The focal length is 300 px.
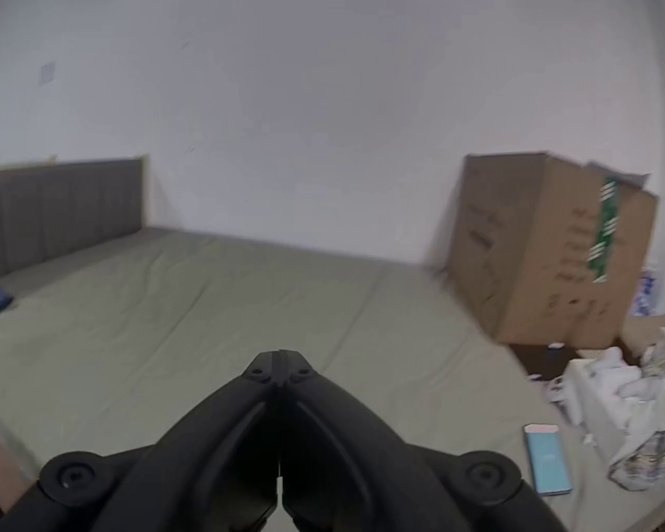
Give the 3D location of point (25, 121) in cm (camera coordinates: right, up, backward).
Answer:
(-225.1, 103.5, -118.2)

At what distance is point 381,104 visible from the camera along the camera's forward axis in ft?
3.599

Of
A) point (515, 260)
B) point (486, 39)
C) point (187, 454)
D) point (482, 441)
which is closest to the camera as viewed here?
point (187, 454)

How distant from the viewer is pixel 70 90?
1104mm

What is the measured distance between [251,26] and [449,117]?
37.88 inches

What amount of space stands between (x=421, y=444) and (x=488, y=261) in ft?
2.043

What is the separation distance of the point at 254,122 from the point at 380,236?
747 millimetres

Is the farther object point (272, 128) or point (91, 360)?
point (272, 128)

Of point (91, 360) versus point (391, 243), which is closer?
point (91, 360)

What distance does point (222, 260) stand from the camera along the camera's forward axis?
40.18 inches

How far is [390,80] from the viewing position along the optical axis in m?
1.056

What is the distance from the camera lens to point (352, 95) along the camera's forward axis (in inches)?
43.07

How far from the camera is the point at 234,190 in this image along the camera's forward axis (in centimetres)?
127.2

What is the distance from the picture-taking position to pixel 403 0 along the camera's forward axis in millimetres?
914

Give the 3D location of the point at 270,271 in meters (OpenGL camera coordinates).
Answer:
(-0.212, -0.021, -1.000)

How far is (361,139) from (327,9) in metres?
0.611

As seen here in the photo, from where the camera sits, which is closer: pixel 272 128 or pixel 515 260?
pixel 515 260

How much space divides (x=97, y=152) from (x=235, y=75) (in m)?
0.964

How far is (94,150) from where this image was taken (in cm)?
124.2

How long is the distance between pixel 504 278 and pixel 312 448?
0.818 meters

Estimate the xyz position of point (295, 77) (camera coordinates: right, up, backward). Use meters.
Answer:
(-0.132, 0.798, -1.081)

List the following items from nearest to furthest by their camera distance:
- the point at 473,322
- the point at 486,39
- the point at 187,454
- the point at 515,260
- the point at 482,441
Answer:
the point at 187,454
the point at 482,441
the point at 515,260
the point at 473,322
the point at 486,39

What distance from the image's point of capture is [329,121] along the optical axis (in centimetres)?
113.9
